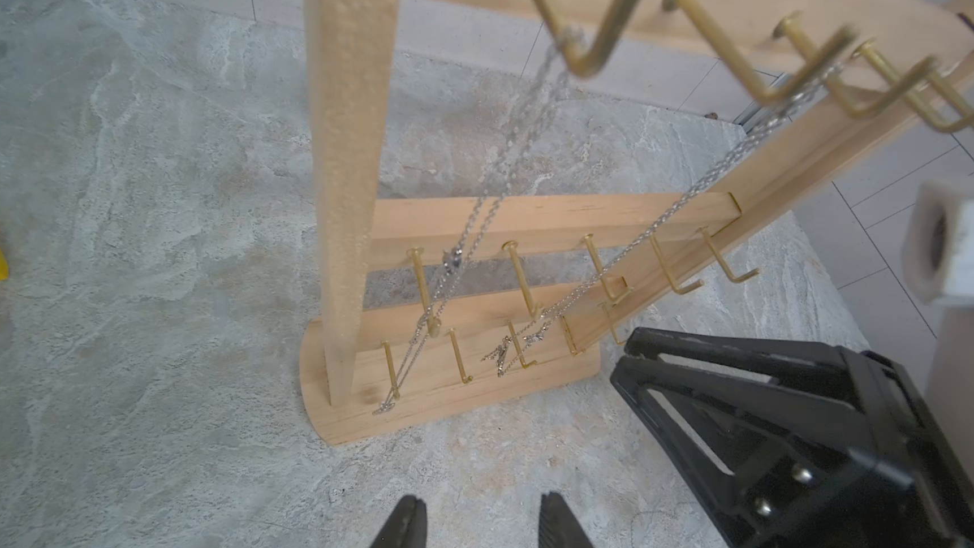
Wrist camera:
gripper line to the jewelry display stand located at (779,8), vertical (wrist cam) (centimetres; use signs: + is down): -10
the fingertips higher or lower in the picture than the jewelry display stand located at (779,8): lower
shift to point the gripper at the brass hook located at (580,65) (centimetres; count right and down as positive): 1, -9
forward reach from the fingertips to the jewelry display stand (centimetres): 4
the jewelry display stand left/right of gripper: right
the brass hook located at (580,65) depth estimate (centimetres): 5
